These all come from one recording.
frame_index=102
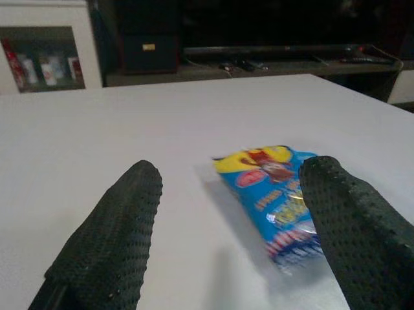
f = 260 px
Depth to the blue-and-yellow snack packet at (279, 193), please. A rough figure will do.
I'd estimate 9 inches.
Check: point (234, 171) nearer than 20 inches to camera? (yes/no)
yes
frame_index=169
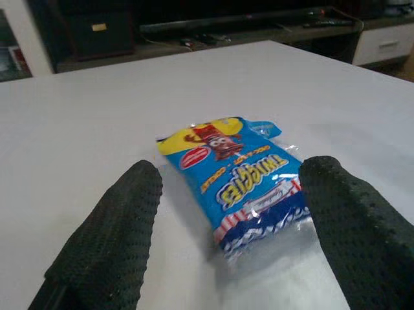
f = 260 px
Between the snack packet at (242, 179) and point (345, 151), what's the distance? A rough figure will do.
That's roughly 6 inches.
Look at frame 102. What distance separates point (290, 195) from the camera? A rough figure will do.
Its depth is about 9 inches.
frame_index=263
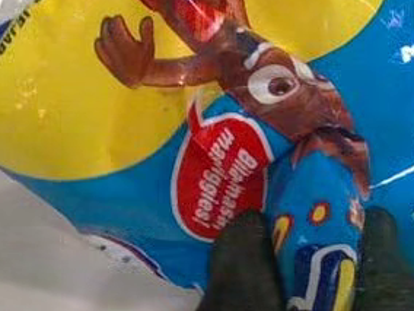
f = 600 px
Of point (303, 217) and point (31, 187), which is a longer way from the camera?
Farther: point (31, 187)
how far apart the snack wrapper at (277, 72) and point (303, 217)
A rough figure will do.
I'd say 1 inch.
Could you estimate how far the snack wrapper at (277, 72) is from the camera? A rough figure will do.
About 4 inches.
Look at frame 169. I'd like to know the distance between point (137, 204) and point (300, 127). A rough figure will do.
12 inches
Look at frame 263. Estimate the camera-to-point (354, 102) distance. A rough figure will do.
I'd say 4 inches.
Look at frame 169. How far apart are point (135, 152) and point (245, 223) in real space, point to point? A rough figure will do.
That's roughly 7 inches.
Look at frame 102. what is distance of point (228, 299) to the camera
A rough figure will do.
Looks like 8 inches.
